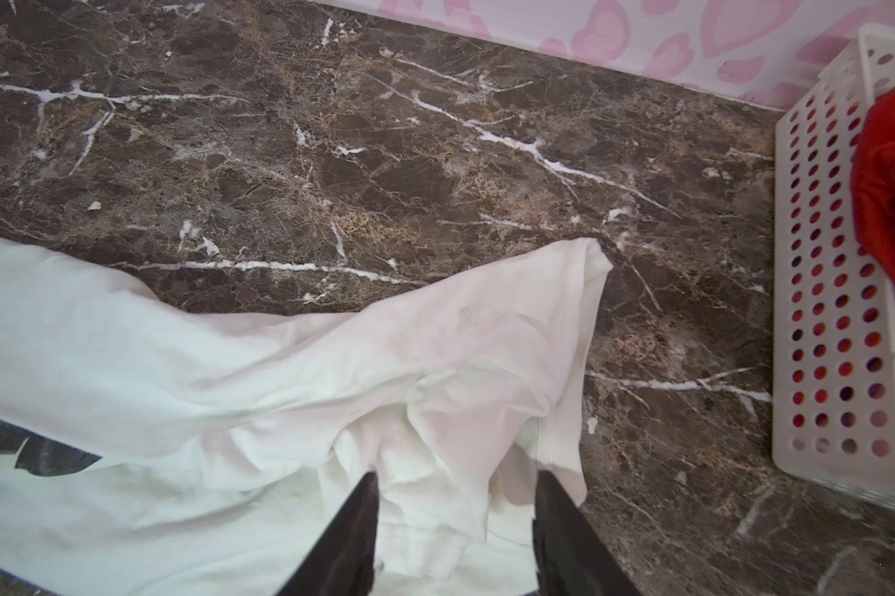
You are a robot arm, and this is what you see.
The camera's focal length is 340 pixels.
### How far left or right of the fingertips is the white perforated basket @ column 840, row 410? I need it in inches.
right by 9.2

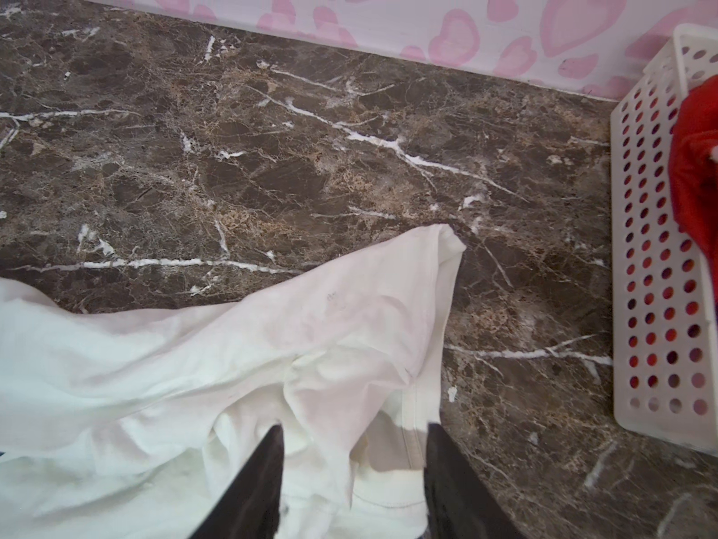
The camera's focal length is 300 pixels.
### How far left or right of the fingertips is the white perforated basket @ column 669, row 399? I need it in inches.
right by 8.2

